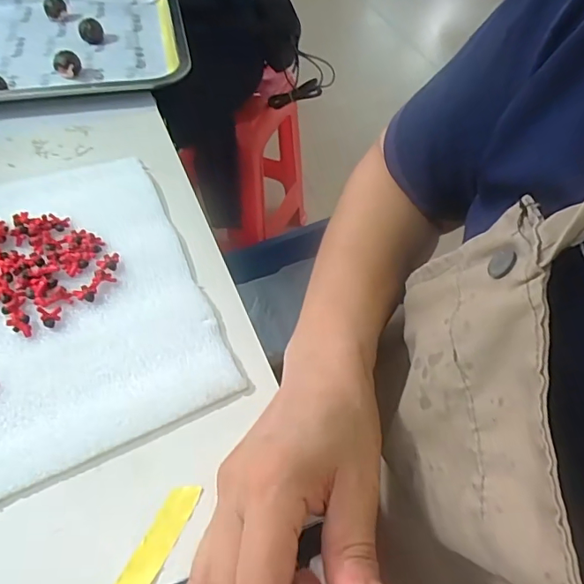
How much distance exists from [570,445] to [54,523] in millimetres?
241

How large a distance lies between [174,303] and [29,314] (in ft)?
0.298

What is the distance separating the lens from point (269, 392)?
299 millimetres

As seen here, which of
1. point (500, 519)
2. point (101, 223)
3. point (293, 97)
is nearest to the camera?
point (500, 519)

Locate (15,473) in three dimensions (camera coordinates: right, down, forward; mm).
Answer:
(-144, 95, 261)

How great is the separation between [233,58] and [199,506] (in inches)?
35.34

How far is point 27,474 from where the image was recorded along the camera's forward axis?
26.1 centimetres

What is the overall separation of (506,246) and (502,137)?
5.4cm

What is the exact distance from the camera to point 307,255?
1.167 m

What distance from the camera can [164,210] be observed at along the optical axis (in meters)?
0.390

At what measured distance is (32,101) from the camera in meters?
0.467

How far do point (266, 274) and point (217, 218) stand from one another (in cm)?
17.2

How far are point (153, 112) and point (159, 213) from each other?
0.151 meters

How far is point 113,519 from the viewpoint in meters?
0.257

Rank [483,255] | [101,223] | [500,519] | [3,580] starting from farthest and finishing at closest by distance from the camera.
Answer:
[101,223] > [3,580] > [483,255] > [500,519]

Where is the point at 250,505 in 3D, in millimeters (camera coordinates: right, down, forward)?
(-15, 77, 181)

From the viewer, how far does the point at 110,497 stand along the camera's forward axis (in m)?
0.262

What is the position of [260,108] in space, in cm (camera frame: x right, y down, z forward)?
(-6.9, -40.2, 109.6)

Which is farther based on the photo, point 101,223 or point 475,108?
point 101,223

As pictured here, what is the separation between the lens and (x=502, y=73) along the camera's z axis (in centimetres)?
23.0

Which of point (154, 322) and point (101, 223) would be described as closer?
point (154, 322)

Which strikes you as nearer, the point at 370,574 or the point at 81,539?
the point at 370,574

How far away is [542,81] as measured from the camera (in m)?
0.198
